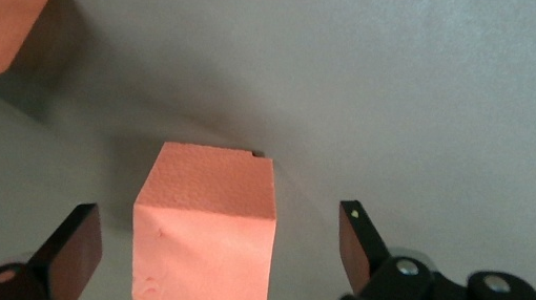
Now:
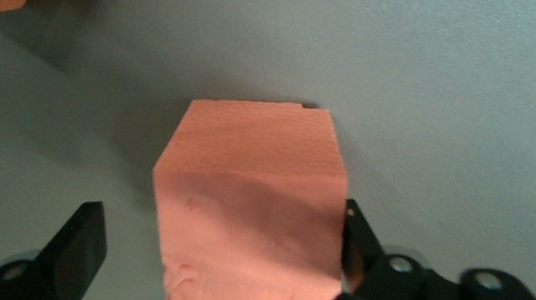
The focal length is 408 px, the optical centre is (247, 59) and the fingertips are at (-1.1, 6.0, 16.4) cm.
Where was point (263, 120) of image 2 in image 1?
[220, 165]
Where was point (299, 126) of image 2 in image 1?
[247, 173]
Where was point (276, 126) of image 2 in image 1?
[230, 172]
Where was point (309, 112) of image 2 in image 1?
[256, 160]
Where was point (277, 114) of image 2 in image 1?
[231, 161]
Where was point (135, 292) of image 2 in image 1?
[108, 297]
